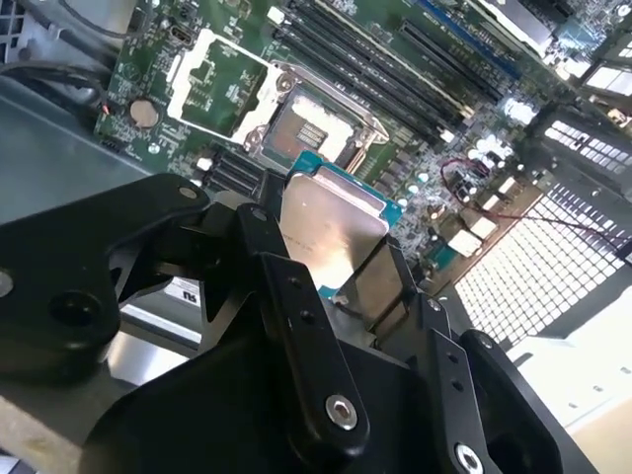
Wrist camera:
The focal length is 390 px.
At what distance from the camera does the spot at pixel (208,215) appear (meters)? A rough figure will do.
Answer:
Maybe 0.11 m.
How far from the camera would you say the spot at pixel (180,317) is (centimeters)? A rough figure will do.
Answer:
The spot at pixel (180,317) sits about 22 cm away.
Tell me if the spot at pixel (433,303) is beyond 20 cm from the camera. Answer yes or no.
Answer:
no
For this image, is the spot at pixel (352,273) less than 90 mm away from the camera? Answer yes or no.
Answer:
no
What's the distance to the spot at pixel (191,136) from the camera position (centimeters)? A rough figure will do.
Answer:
The depth is 30 cm.
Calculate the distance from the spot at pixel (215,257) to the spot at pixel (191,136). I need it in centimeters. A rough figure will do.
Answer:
Around 23 cm.
